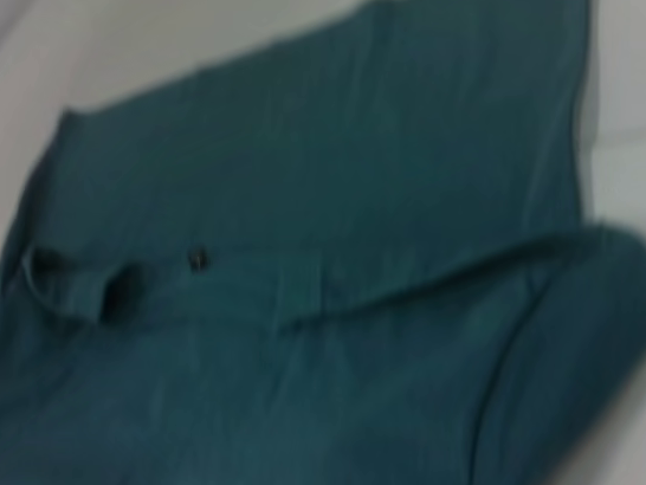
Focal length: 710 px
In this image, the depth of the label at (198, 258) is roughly forty-nine centimetres.
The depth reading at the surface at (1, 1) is one hundred eight centimetres.
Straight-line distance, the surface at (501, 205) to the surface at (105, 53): sixty centimetres.
